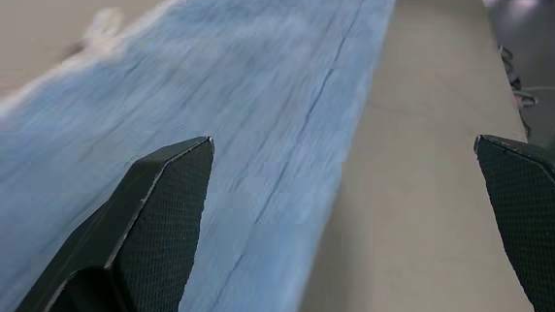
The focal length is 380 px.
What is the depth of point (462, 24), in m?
0.266
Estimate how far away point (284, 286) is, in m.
0.113
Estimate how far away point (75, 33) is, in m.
0.173
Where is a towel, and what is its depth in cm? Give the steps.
Pixel: (243, 97)
Endpoints: (40, 77), (341, 176)
Apparent size = sqrt((341 - 40)**2 + (176 - 77)**2) = 317 px
Physical size ~ 12.4 cm
Distance from the camera = focal length * physical size / apparent size = 380 * 12.4 / 317 = 14.9 cm
